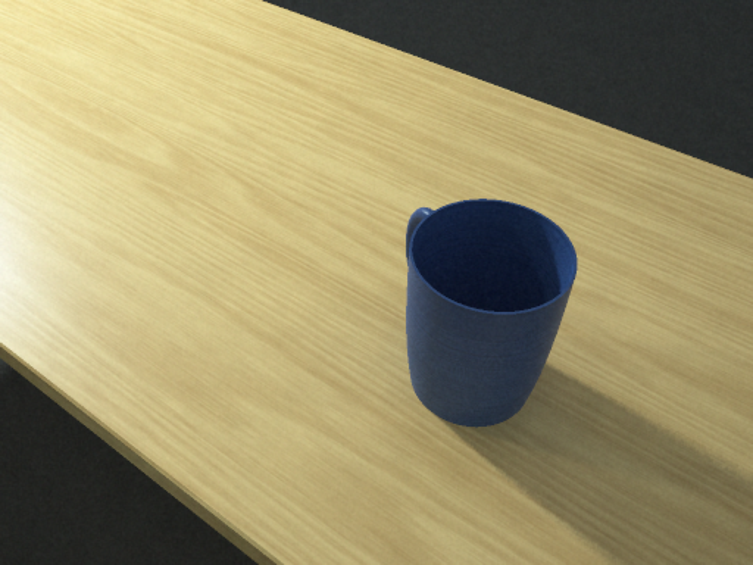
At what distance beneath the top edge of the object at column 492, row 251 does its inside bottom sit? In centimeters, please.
11.3
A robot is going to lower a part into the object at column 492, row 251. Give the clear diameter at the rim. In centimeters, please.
9.5
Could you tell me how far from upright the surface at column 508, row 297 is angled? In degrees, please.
4
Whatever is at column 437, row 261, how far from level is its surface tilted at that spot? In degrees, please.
89
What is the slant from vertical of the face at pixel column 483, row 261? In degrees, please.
2
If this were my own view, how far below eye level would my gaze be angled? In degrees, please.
46
